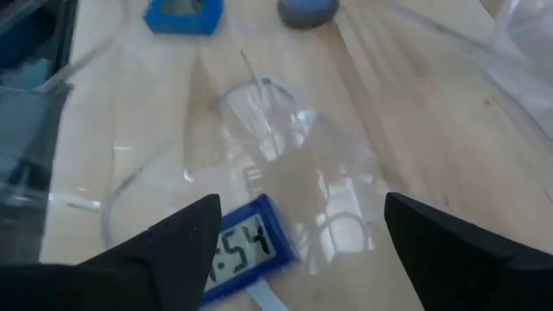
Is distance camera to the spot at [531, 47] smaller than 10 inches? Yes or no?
Yes
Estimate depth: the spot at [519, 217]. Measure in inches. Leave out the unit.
5.0
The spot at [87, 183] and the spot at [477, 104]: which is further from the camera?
spot at [87, 183]
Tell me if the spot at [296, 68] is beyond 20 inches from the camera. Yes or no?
No
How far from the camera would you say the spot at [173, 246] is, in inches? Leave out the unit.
2.6
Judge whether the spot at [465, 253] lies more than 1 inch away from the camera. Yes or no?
Yes
